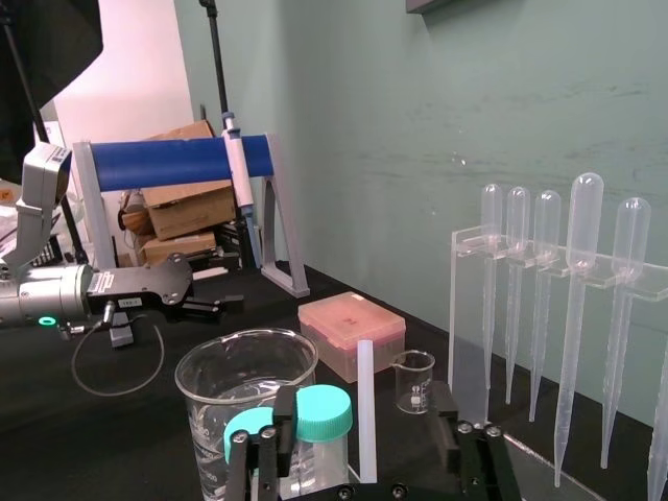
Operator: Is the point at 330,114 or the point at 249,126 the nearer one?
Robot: the point at 330,114
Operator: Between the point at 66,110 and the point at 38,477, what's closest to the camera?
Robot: the point at 38,477
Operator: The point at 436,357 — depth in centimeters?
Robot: roughly 48.6 cm
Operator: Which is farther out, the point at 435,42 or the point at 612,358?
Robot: the point at 435,42
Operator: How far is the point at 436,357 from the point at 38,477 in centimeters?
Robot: roughly 40.2 cm
